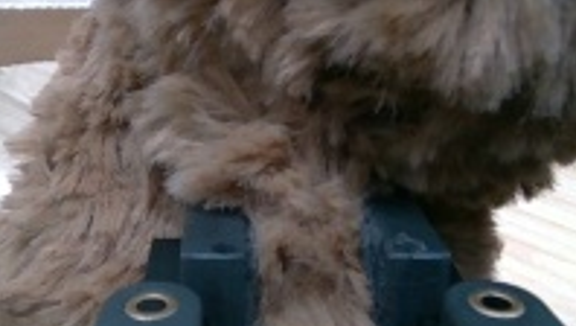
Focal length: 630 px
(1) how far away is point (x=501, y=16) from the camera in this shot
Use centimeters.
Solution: Point (x=501, y=16) sits about 7 centimeters away.
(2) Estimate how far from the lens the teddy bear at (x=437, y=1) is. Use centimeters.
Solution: Somewhere near 7 centimeters.
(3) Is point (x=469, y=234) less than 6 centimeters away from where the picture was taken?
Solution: no
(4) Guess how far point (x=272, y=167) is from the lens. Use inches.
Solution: Approximately 3 inches.
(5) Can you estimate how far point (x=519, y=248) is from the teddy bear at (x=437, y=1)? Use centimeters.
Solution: I'd say 34 centimeters.
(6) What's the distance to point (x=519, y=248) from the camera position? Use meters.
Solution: 0.39 meters from the camera.
